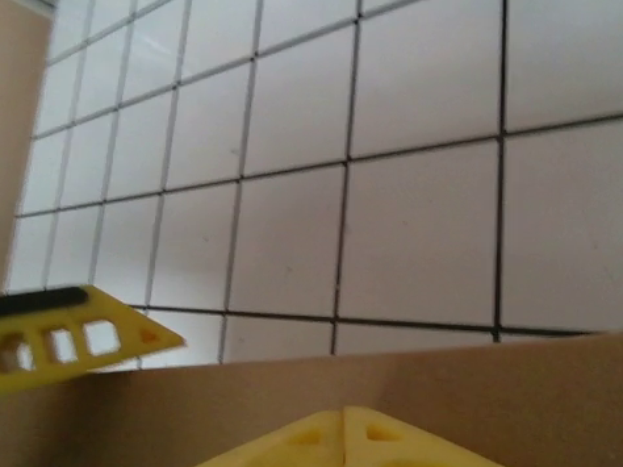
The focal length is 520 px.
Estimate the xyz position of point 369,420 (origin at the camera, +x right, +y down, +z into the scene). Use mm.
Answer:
(10, 30, 83)

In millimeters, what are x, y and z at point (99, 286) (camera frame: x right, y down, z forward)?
(-200, 50, 497)

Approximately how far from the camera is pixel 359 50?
0.343 m

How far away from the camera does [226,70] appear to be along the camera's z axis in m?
0.433

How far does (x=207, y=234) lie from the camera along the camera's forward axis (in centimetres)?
40.8

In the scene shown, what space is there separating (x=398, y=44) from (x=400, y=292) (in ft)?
0.507

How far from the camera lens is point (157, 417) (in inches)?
5.52

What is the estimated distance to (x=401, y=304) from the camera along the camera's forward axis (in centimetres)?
28.6

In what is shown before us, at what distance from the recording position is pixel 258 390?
0.394 ft

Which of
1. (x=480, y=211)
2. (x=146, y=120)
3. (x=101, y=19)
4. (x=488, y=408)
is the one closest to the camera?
(x=488, y=408)

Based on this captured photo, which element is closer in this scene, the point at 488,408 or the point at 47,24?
the point at 488,408

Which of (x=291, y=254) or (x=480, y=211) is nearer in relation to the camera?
(x=480, y=211)

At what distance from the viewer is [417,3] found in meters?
0.320

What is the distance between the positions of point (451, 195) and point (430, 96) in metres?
0.063

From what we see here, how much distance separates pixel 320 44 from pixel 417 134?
0.115m

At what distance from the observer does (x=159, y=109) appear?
48.7 cm

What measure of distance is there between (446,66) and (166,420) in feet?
0.806

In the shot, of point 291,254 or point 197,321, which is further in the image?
point 197,321

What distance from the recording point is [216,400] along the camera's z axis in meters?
0.128

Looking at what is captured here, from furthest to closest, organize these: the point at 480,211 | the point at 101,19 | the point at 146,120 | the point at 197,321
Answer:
the point at 101,19 → the point at 146,120 → the point at 197,321 → the point at 480,211

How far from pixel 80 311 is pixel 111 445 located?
0.130 ft

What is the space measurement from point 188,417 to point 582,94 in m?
0.228

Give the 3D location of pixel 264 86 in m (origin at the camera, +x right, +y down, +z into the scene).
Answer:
(-0.035, -0.111, 0.398)
